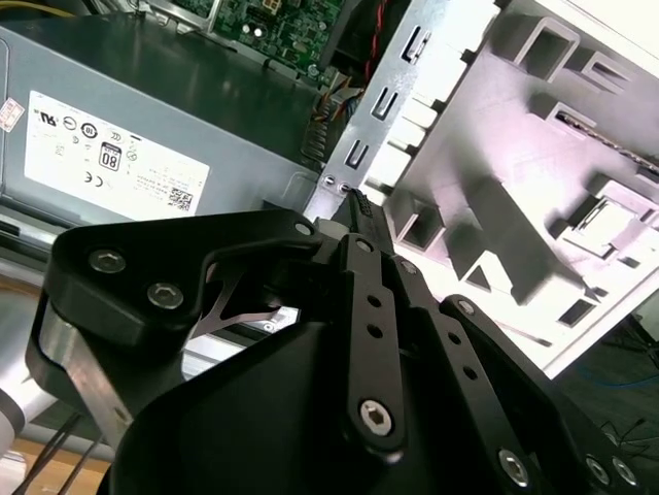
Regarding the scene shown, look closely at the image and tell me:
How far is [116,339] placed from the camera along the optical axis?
0.240 feet

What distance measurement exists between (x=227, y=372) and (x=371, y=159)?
112mm

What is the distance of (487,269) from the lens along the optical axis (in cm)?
38.9

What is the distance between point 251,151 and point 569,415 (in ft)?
0.479

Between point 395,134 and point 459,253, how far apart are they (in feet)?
0.396

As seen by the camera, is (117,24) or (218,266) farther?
(117,24)

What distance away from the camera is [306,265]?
0.114 metres

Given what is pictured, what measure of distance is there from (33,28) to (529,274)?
0.893ft

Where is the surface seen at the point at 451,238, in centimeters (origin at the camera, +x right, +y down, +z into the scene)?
(11.3, -0.5, 37.4)

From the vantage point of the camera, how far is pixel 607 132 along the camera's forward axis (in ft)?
1.037

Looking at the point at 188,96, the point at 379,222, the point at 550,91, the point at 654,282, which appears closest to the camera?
the point at 379,222

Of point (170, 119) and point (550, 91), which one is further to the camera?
point (550, 91)

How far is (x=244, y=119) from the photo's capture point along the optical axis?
0.632 feet

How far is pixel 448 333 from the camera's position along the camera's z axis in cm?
9.8

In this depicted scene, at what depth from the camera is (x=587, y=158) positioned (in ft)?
1.075

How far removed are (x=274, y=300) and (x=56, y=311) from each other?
2.07 inches

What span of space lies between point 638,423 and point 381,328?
2388 millimetres

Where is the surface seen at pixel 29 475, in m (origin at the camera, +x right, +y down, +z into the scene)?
(-0.351, 0.271, 0.474)

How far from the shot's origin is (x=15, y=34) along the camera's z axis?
15.6cm

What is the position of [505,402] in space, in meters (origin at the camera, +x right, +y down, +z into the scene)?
(0.044, 0.039, 0.101)

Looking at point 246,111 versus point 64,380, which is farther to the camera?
point 246,111

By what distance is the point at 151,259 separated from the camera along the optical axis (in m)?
0.083

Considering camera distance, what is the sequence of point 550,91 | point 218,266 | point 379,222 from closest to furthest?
1. point 218,266
2. point 379,222
3. point 550,91
